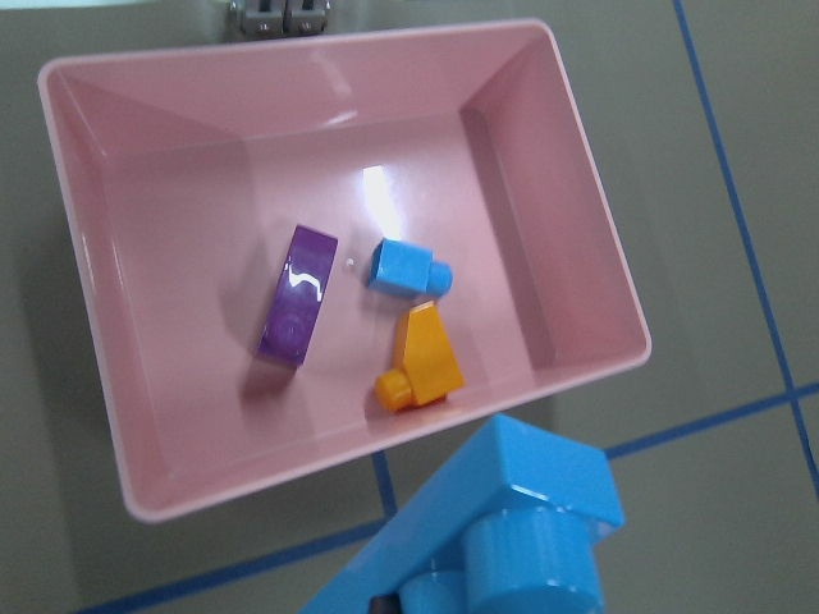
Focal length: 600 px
In reality, the small blue block at pixel (405,269) is 3.7 centimetres wide.
Based on the photo, the length of the small blue block at pixel (405,269) is estimated at 6.2 centimetres.
